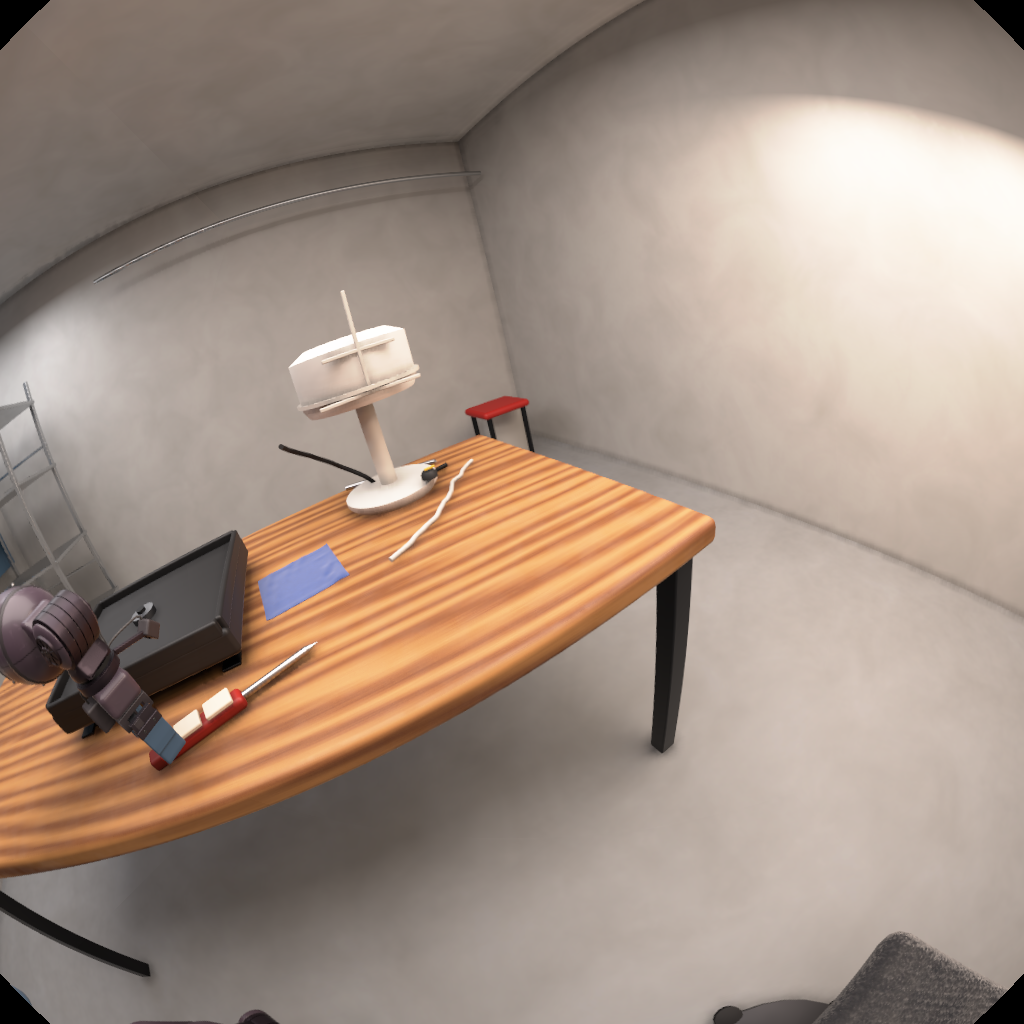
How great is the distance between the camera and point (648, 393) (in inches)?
88.55

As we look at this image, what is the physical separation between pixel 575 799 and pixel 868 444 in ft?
5.512

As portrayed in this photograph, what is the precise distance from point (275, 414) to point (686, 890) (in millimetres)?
3234

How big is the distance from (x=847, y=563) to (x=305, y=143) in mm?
3873

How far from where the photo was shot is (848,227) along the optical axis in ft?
2.961

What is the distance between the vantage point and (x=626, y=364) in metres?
2.292

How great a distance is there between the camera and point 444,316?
2.967 meters

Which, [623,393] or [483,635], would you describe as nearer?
[483,635]

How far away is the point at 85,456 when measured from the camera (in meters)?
1.803

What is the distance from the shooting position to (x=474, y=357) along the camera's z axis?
126.40 inches

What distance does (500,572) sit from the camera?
629 millimetres

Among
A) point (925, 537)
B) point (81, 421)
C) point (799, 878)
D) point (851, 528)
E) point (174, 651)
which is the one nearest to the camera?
point (174, 651)

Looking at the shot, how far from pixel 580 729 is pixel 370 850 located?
71.4 centimetres

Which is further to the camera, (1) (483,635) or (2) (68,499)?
(2) (68,499)

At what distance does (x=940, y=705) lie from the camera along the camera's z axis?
0.682 meters

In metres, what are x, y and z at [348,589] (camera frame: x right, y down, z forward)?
(-0.282, 0.134, 0.672)

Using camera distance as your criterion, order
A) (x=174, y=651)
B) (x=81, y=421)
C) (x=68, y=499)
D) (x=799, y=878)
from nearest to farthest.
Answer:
(x=174, y=651) < (x=799, y=878) < (x=68, y=499) < (x=81, y=421)

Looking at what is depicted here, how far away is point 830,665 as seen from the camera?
1003 millimetres

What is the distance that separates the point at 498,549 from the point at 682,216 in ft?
6.048

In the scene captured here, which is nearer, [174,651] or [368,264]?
[174,651]

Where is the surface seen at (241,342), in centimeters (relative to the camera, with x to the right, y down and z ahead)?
(-184.9, -115.8, 225.8)

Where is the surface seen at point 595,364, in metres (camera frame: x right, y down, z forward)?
(0.537, -0.948, 2.522)

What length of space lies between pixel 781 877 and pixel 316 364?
1.531 metres
